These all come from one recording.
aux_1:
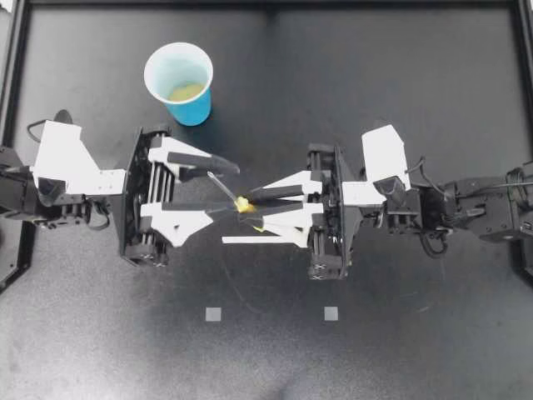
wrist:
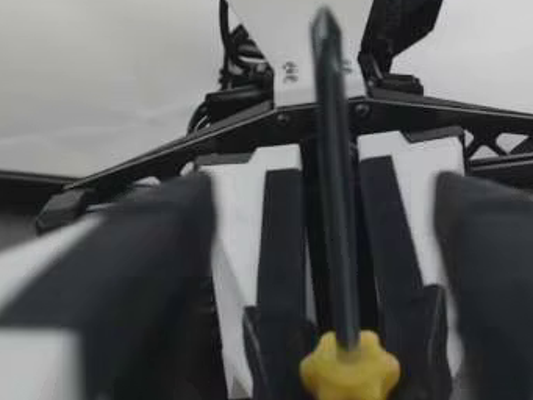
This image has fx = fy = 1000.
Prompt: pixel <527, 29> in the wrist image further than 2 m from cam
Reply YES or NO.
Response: NO

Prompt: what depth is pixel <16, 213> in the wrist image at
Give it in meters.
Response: around 0.764 m

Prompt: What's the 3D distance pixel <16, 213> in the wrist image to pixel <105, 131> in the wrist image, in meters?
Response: around 0.143 m

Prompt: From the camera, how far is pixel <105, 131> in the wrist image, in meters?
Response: around 0.879 m

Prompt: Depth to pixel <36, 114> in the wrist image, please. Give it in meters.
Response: around 0.862 m

